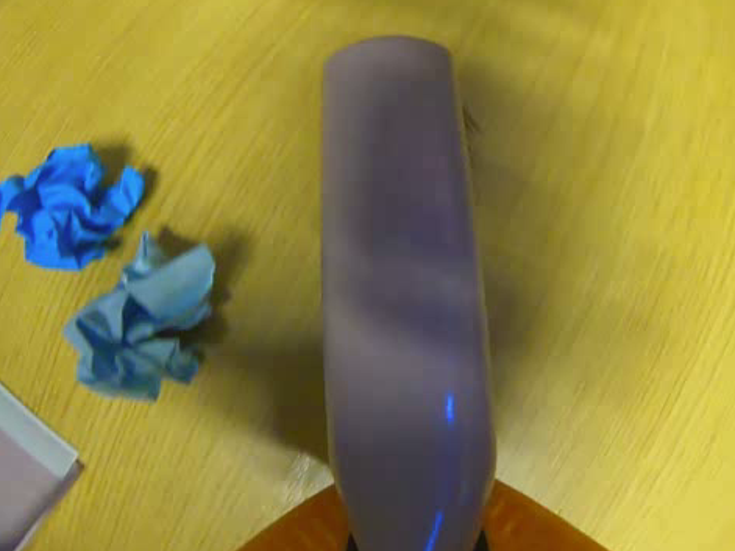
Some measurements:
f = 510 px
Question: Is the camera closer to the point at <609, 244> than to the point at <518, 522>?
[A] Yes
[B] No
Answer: [B]

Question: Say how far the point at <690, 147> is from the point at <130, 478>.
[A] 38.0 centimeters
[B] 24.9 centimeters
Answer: [B]

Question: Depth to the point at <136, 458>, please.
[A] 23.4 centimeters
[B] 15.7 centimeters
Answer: [B]

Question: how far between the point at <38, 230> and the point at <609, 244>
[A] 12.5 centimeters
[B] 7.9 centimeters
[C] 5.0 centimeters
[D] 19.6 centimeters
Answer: [D]

